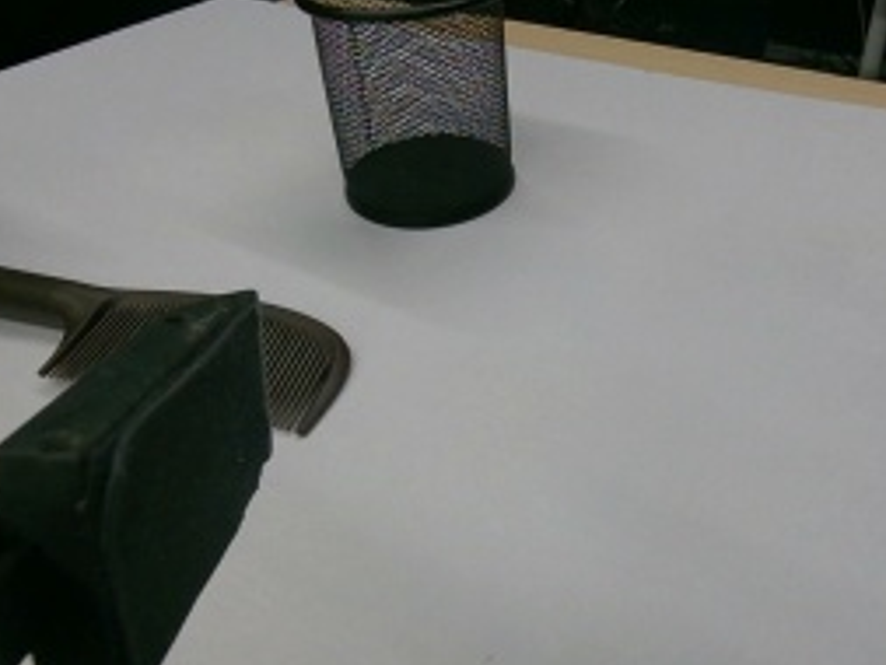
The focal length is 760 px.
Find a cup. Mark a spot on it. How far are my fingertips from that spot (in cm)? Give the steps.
Where the fingertips would meet: pixel (577, 323), depth ~ 11.2 cm
Cup: pixel (407, 120), depth ~ 31.4 cm
Forward = object depth - fingertip depth = 31.4 - 11.2 = 20.2 cm
Right of the fingertips ~ -5.4 cm
Down from the fingertips ~ -7.2 cm
Straight-line distance = sqrt(forward**2 + right**2 + down**2) = sqrt(20.2**2 + (-5.4)**2 + (-7.2)**2) = 22.1 cm
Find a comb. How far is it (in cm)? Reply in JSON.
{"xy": [99, 313], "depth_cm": 28.6}
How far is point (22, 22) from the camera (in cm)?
113.5
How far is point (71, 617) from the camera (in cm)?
6.2
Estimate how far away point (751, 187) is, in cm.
35.9
